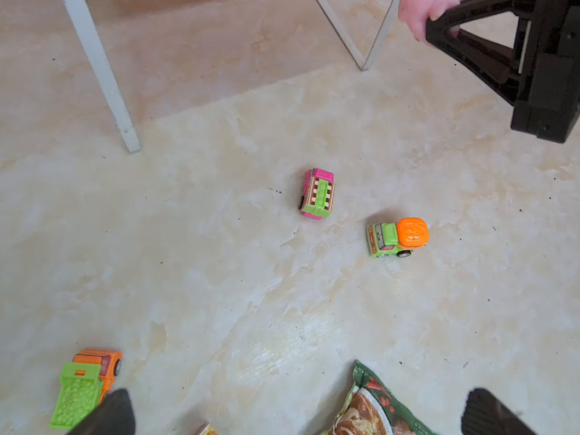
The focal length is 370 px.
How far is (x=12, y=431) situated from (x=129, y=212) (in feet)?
0.545

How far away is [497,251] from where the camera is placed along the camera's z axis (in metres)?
0.385

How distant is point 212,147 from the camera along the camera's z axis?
0.375 meters

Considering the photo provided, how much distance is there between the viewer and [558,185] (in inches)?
16.92

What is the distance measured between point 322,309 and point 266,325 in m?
0.052

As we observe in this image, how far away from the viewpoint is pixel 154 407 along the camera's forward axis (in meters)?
0.290

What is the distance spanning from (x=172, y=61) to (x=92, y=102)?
9.3 centimetres

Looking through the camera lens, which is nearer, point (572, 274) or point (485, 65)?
point (485, 65)

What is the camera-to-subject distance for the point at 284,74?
1.389 feet

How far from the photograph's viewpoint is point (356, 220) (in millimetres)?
372

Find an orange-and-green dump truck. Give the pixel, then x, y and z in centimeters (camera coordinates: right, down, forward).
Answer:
(85,387), at (-13.9, 10.7, 26.3)

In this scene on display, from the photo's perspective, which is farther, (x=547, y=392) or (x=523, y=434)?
(x=547, y=392)

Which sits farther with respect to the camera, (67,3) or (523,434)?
(67,3)

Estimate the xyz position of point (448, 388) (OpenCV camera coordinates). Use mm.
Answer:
(140, 139, 328)

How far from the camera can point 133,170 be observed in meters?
0.353

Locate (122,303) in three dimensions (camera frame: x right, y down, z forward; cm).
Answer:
(-13.7, 6.5, 31.1)

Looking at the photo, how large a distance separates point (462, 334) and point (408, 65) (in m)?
0.308

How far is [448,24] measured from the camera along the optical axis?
0.229 meters
